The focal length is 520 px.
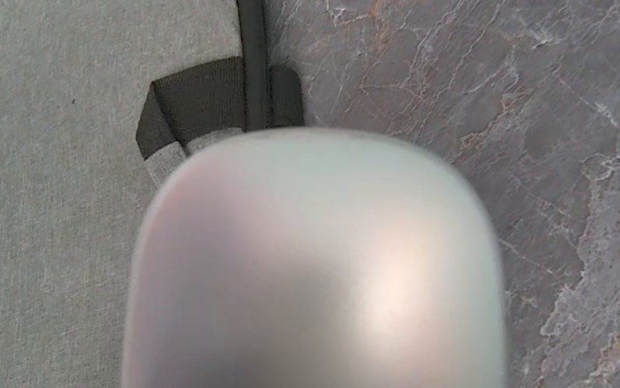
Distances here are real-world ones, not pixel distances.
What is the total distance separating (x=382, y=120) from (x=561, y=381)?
5.18 inches

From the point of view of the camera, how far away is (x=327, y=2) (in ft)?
0.95

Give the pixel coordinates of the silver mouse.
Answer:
[312, 319]

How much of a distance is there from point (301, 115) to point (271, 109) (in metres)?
0.02

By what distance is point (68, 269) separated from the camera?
0.28 meters

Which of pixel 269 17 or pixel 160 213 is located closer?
pixel 160 213

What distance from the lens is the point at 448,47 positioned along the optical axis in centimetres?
25.2

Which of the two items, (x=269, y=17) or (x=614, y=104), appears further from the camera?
(x=269, y=17)

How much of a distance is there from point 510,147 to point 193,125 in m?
0.15

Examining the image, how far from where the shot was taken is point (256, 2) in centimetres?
28.8

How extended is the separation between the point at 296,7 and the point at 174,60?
0.07 metres

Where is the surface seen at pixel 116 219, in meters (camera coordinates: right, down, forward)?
(-0.100, 0.013, 0.272)

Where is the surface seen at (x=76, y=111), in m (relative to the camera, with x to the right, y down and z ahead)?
(-0.134, -0.043, 0.303)

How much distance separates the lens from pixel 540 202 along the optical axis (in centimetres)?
21.7

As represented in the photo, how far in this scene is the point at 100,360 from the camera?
0.26 metres

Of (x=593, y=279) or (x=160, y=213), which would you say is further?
(x=593, y=279)

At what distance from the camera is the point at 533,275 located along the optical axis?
8.28 inches

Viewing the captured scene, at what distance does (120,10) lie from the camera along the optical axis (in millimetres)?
308
